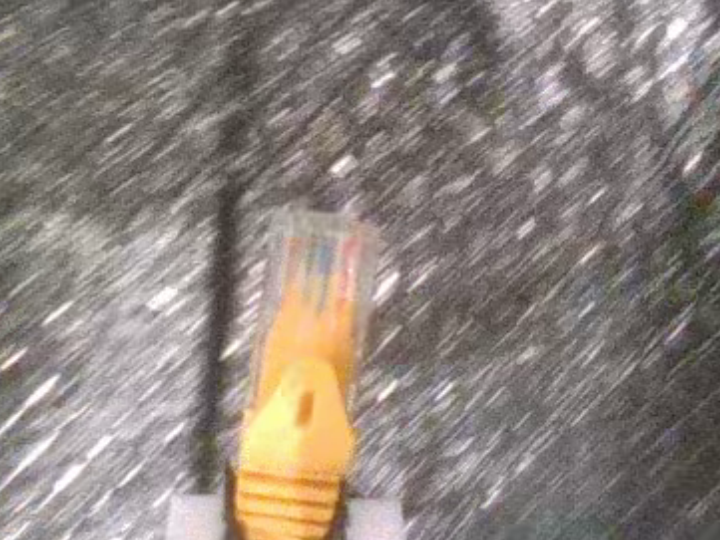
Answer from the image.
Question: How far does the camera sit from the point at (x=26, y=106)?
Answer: about 0.224 meters

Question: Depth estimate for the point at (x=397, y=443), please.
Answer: about 0.264 meters

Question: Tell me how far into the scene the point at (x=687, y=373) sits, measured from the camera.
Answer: about 0.268 meters

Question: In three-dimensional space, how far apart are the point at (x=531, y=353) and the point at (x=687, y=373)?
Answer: about 0.035 meters

